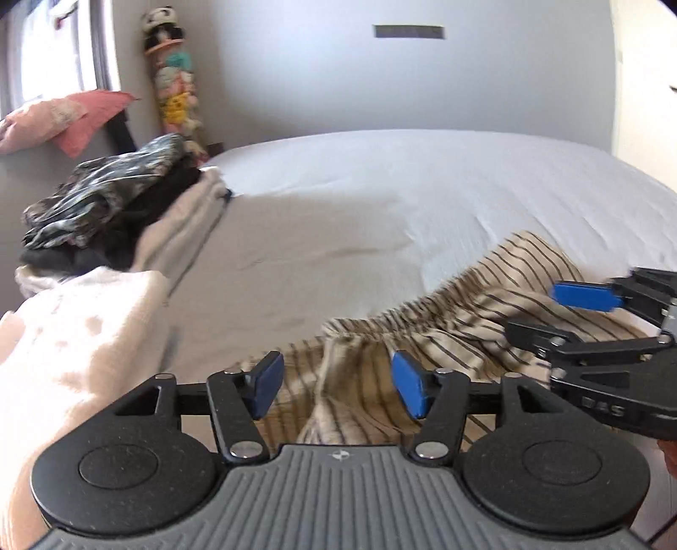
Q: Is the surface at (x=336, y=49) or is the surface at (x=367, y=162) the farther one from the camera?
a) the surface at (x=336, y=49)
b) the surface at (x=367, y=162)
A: a
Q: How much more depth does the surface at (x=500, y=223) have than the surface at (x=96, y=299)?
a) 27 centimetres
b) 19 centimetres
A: b
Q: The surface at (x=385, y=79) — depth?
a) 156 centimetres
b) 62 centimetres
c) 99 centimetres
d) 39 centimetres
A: a
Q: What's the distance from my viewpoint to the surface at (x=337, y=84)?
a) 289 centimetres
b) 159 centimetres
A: b
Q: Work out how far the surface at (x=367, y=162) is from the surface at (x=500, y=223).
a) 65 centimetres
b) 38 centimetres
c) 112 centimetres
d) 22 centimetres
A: b
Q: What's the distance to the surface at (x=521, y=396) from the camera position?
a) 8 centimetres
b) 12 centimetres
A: a
